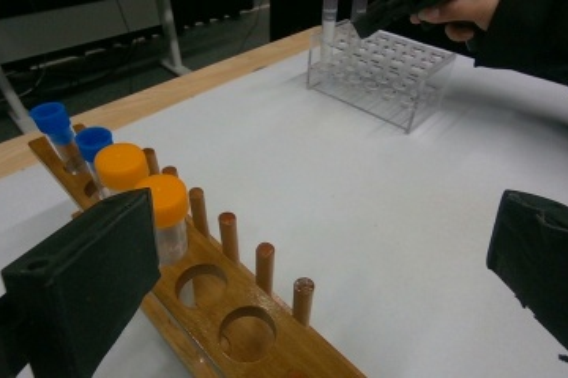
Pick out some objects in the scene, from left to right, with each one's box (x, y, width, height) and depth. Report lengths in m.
1. wooden test tube rack: [28, 137, 336, 241], 0.142 m
2. clear test tube: [30, 102, 55, 73], 0.179 m
3. clear test tube: [76, 126, 38, 72], 0.169 m
4. clear test tube: [95, 143, 55, 54], 0.146 m
5. clear test tube: [136, 173, 53, 92], 0.135 m
6. clear plastic tube rack: [308, 20, 148, 114], 0.370 m
7. clear test tube: [320, 0, 18, 65], 0.412 m

